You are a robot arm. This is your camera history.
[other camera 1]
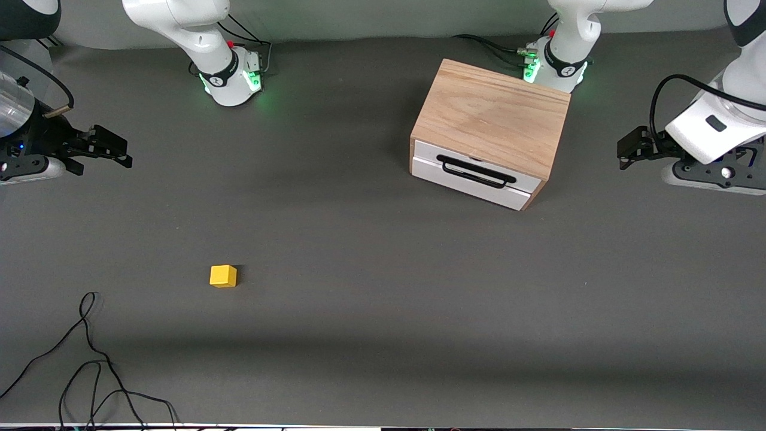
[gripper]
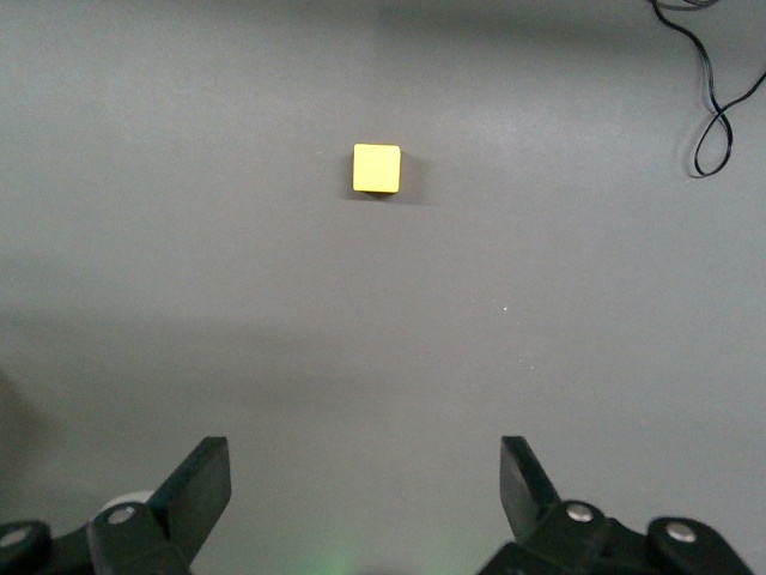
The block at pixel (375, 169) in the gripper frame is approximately 5.4 centimetres in width.
